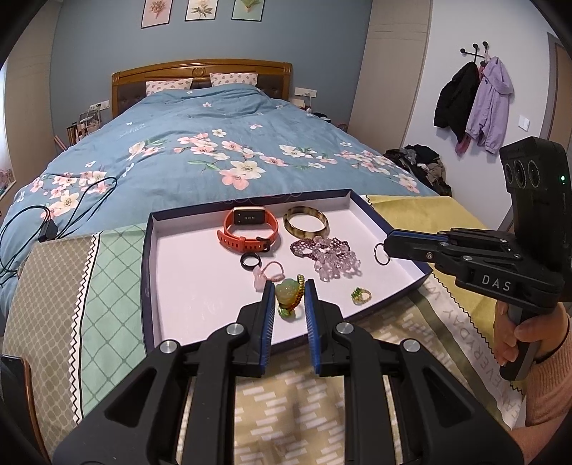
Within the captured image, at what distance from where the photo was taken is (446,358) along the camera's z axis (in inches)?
6.32

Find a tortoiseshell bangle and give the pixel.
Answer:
(306, 222)

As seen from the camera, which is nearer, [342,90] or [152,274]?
[152,274]

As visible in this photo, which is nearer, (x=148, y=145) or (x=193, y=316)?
(x=193, y=316)

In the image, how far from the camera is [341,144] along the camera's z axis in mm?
1001

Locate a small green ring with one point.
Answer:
(362, 296)

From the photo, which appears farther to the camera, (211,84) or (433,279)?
(211,84)

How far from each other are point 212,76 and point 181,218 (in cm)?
196.3

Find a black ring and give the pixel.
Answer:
(249, 259)

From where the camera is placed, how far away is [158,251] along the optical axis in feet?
0.731

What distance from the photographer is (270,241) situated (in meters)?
0.243

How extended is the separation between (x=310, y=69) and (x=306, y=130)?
1.431 m

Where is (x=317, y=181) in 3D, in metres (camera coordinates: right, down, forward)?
(0.077, -0.131, 0.572)

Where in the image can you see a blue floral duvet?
[215,143]

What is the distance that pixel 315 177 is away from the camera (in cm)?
59.3

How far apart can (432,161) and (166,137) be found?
1.741 meters

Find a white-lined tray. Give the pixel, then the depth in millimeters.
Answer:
(186, 286), 197 millimeters

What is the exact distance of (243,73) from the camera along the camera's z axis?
5.226 feet

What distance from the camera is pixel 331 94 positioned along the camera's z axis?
2.150 metres

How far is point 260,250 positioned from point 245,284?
0.047 meters

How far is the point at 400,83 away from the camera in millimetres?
1562

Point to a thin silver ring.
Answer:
(381, 253)

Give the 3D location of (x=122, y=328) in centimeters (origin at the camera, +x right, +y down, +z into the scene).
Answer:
(-15.3, 9.1, 14.4)
